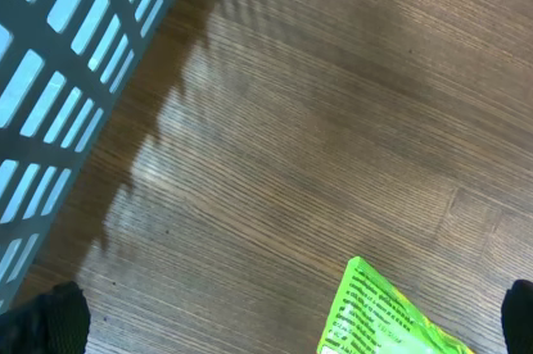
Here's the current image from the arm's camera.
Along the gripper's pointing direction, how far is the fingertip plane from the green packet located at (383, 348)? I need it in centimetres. Around 10.4 centimetres.
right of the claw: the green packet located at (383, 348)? Yep.
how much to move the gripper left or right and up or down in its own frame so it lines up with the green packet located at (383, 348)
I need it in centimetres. Right by 5.2 centimetres, down by 14.1 centimetres.
